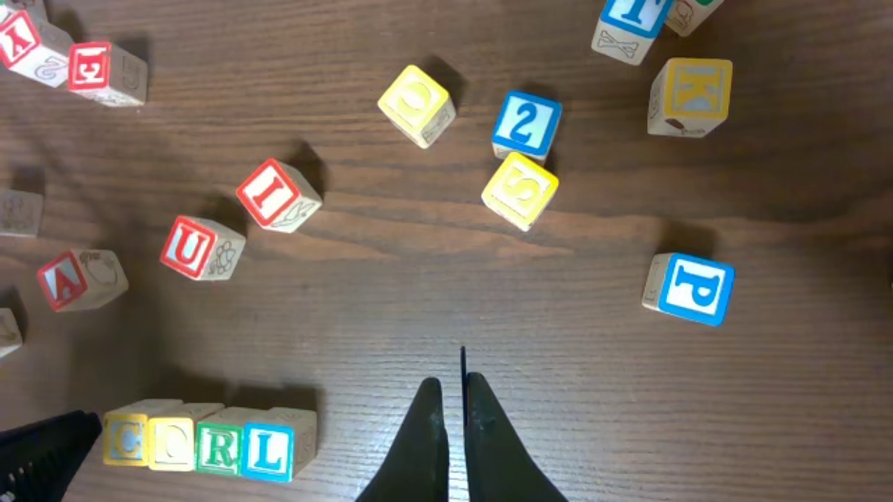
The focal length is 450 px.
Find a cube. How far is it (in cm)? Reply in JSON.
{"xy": [689, 283], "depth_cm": 21.6}
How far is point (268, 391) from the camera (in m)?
0.28
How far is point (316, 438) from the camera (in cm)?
27.4
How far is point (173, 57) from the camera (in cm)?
30.6
